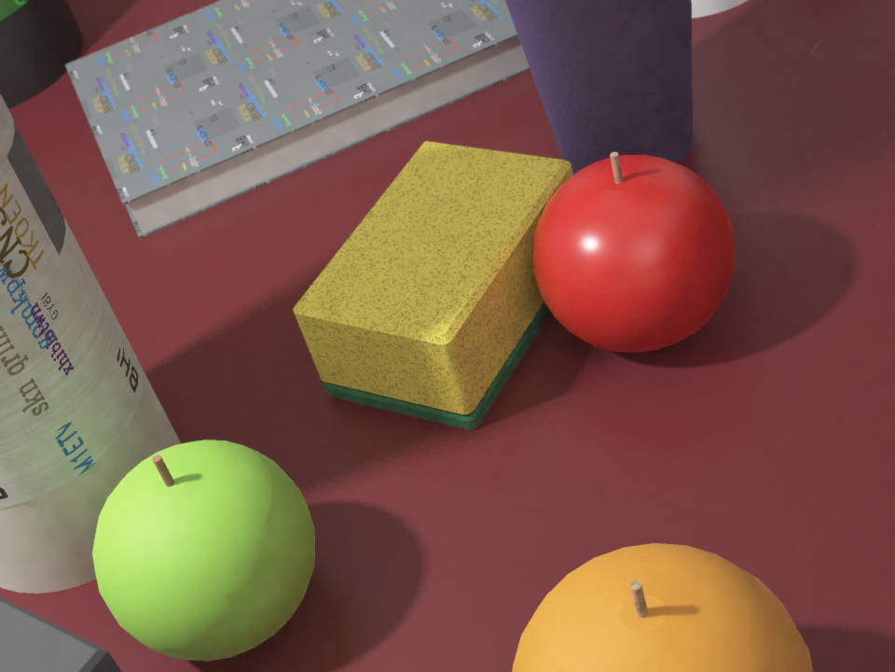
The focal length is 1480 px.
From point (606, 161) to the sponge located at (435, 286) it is 0.066 m.
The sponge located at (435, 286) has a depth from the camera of 0.455 m.
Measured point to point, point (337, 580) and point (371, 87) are 0.231 m apart.
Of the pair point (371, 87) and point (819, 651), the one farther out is point (371, 87).
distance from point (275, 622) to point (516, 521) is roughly 0.078 m
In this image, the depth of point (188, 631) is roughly 0.389 m.
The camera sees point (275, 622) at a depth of 0.401 m.
